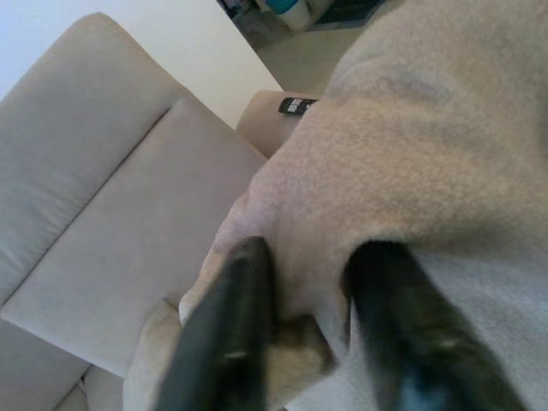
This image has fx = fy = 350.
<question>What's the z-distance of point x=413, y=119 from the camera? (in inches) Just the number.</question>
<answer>3.3</answer>
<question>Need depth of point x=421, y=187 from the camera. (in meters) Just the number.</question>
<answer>0.071</answer>
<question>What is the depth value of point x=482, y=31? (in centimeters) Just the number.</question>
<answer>9.4</answer>
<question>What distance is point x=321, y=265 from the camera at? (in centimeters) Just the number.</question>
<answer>7.5</answer>
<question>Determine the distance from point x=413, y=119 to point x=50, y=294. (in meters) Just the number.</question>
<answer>0.790</answer>
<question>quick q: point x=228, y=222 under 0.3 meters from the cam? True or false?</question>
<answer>true</answer>
